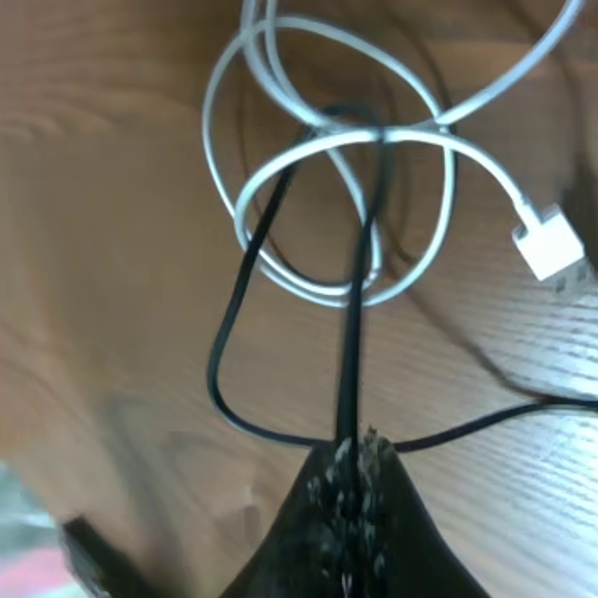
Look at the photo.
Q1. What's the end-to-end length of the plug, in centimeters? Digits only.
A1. 2.3

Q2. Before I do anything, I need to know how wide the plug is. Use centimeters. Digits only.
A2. 1.5

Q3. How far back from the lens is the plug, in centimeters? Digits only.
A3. 14.8

